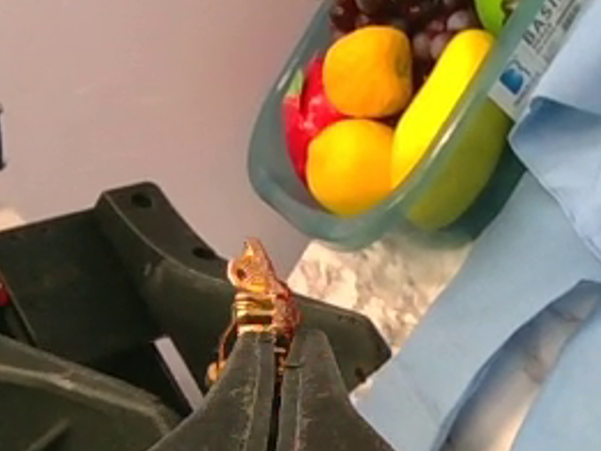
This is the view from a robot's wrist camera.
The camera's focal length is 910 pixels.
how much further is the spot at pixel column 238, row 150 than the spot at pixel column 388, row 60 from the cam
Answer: about 6.0 inches
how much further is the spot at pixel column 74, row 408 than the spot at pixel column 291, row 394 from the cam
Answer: about 3.2 inches
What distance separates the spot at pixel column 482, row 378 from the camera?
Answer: about 18.5 inches
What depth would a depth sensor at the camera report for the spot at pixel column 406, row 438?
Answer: about 19.9 inches
